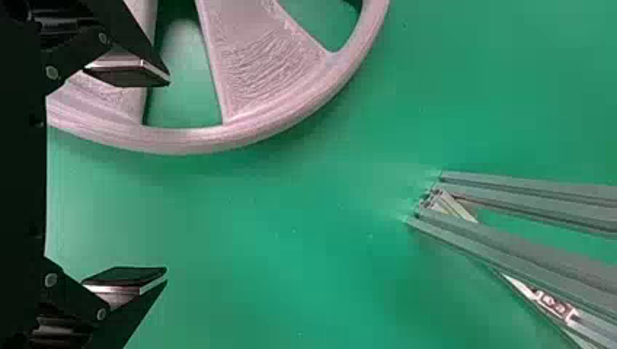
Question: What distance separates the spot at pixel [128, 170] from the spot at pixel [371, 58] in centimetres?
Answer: 20.9

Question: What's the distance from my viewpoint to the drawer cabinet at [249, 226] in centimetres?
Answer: not visible

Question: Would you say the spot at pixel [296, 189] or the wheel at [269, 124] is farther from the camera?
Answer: spot at pixel [296, 189]

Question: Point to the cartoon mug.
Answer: no cartoon mug in this image

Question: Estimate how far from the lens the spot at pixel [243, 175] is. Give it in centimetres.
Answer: 24.5

